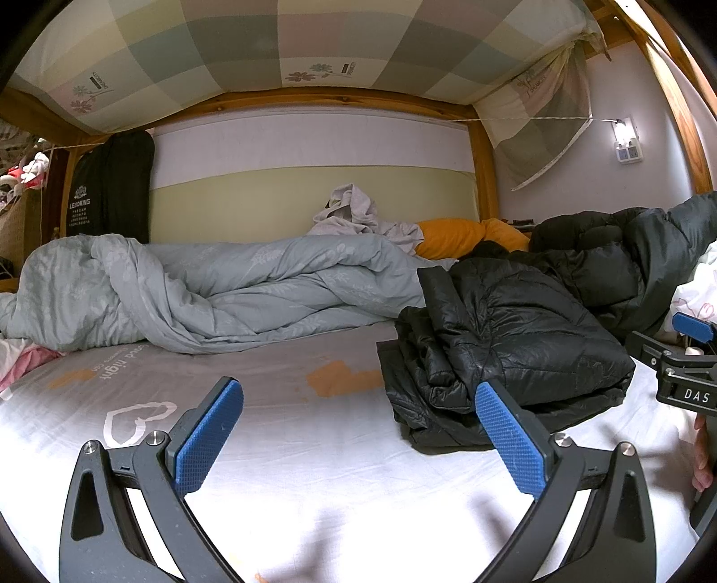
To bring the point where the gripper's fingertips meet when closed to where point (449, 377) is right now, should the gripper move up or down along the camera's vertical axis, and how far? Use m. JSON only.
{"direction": "down", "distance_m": 0.031}

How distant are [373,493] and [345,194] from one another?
0.858 metres

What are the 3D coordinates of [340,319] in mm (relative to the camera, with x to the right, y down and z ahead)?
(-41, 50, 686)

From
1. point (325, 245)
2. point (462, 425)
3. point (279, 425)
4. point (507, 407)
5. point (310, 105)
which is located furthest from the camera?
point (310, 105)

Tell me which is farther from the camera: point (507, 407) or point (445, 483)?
point (445, 483)

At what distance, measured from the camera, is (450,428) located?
209mm

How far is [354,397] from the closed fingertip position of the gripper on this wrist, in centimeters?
24.3

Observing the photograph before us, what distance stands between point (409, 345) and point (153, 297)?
0.560 m

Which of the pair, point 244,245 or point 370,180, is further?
point 370,180

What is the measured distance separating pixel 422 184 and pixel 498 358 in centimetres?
106.8

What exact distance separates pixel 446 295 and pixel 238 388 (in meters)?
0.216

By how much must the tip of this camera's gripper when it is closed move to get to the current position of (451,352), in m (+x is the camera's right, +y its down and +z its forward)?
(0.082, 0.011, 0.095)

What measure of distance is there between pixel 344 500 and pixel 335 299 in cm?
54.7

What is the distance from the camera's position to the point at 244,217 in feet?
3.165

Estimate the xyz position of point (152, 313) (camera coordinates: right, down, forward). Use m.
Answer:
(-0.454, 0.030, 0.489)

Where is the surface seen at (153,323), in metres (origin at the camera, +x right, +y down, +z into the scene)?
(-0.455, 0.054, 0.493)

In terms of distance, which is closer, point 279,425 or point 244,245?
point 279,425

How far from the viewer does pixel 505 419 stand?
79mm

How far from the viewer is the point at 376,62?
657mm

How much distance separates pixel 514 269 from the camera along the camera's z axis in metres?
0.286

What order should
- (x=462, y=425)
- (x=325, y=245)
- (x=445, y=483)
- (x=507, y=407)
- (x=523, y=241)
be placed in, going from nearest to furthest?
1. (x=507, y=407)
2. (x=445, y=483)
3. (x=462, y=425)
4. (x=325, y=245)
5. (x=523, y=241)

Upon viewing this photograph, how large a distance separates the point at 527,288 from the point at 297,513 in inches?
12.16

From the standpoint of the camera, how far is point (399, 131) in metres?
1.051

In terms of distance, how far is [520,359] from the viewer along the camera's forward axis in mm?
197

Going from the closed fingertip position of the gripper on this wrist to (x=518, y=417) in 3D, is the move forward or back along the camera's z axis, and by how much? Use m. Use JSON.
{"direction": "back", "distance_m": 0.057}

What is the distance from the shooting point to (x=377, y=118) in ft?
3.351

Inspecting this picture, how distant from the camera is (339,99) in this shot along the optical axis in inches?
36.86
